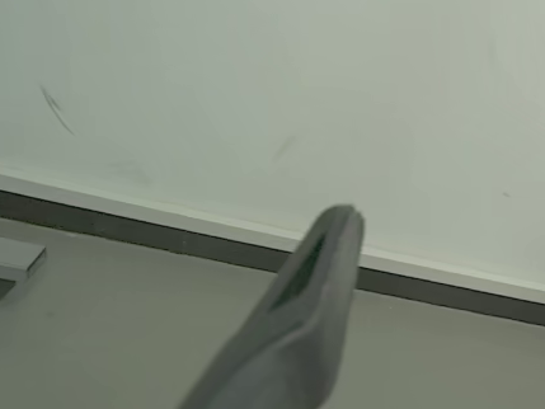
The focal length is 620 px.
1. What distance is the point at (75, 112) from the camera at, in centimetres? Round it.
81 centimetres.
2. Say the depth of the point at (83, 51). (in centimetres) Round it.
I'd say 76 centimetres.
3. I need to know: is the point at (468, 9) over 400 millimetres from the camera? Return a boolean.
True
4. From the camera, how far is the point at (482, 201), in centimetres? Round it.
Estimated at 74 centimetres.
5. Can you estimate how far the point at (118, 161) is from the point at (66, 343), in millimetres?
approx 215 millimetres
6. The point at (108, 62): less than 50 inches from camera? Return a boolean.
True
